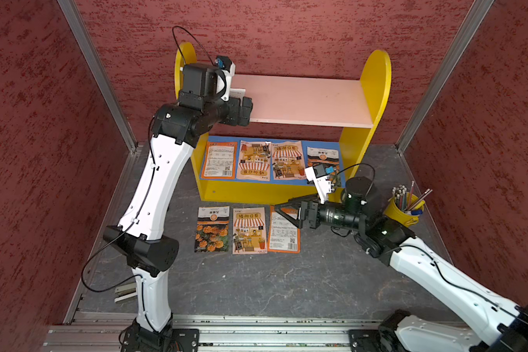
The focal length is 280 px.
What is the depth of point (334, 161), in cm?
99.0
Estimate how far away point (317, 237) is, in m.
0.962
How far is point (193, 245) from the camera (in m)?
0.938
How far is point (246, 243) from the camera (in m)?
0.940
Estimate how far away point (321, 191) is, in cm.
64.5
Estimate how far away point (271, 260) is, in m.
0.911
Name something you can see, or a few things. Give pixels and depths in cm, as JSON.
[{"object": "pink shop seed bag", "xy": [249, 223], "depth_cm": 98.5}]
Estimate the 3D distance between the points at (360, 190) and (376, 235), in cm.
9.3
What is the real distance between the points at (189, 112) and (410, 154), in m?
1.068
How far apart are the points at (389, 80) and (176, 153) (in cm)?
51.4
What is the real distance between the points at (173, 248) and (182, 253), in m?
0.400
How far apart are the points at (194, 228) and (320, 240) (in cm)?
43.3
